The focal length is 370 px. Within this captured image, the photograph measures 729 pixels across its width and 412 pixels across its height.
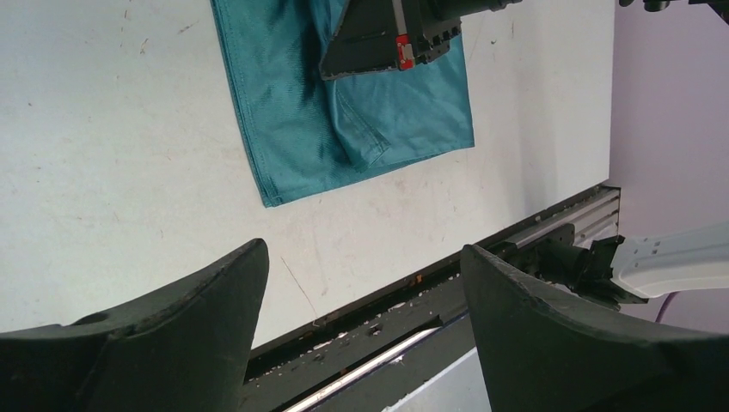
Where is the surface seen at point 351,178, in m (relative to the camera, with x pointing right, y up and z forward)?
(-0.015, 0.028, 0.357)

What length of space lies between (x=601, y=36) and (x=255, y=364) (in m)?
0.74

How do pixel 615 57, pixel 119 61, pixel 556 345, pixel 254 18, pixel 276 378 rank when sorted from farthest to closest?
pixel 615 57 > pixel 276 378 > pixel 254 18 > pixel 119 61 > pixel 556 345

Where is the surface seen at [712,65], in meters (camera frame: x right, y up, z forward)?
(0.572, 0.235, 0.607)

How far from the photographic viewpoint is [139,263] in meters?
0.26

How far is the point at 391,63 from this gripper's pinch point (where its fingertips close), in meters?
0.15

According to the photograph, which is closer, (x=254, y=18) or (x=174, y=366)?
(x=174, y=366)

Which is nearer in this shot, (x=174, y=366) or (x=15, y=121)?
(x=174, y=366)

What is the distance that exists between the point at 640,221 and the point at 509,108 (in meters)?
0.47

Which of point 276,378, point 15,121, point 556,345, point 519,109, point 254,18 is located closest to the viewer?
point 556,345

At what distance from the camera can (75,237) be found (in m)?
0.24

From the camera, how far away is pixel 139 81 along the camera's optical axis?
0.811 ft

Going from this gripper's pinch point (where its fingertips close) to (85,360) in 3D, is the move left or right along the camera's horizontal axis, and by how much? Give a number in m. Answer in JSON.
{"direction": "left", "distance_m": 0.040}

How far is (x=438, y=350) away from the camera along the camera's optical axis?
467mm

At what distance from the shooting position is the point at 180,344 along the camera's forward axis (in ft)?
0.27

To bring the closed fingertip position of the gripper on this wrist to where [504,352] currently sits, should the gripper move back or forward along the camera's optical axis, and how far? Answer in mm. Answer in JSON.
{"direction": "back", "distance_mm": 47}

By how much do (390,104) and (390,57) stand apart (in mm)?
128

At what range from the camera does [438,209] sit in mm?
440

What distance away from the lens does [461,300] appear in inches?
19.14

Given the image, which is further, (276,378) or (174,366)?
(276,378)

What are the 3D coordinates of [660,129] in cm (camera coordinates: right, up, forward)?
(54.9, 14.7, 68.1)

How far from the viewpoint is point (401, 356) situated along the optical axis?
43.0cm

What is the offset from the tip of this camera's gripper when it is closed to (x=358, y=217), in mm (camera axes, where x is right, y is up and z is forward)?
(-7, 8, 222)

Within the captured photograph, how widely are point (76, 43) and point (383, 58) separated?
193mm

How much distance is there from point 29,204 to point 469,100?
0.42m

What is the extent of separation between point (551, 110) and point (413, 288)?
0.36 metres

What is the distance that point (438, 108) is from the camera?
417 mm
